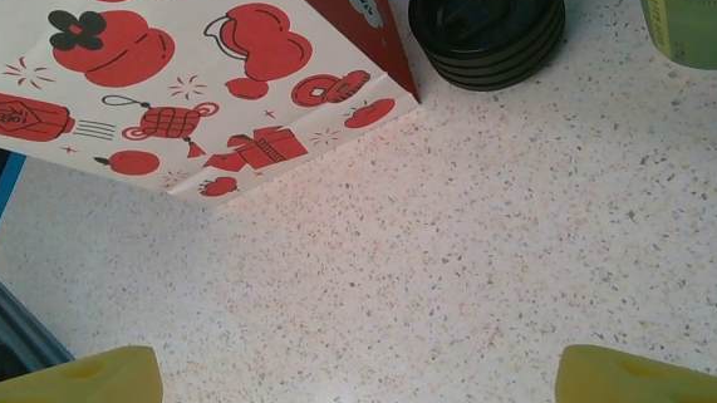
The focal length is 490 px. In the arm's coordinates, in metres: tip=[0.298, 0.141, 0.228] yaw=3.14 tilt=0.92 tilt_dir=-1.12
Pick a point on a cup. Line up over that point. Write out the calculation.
Cup: at (695, 11)
Spot straight below the gripper: (554, 361)
Offset right in the picture ≈ 0.090 m
Offset up in the picture ≈ 0.140 m
Picture right, in the arm's axes = (cos(yaw), sin(yaw)) = (cos(3.14), sin(3.14)) = (-1.000, 0.002)
Picture up, in the arm's axes = (-sin(yaw), cos(yaw)) = (-0.002, -1.000)
Move = offset right × picture right + offset up × picture up = 0.090 × (-1.000, 0.002) + 0.140 × (-0.002, -1.000) = (-0.090, -0.140) m
New position = tip + move = (0.298, 0.141) + (-0.090, -0.140) = (0.208, 0.001) m
Length of the move = √((-0.090)² + (-0.140)²) = 0.166 m
Already lined up (within 0.02 m)? 0.166 ≥ 0.02, so no
